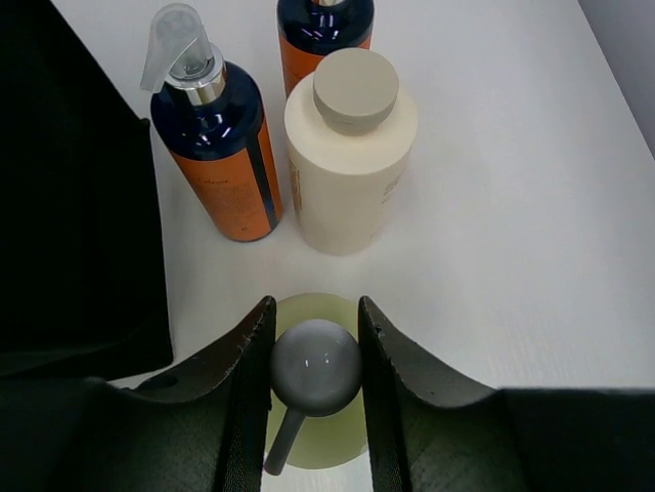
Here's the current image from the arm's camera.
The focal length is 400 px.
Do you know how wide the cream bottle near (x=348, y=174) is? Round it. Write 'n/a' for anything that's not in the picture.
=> ~6 centimetres.
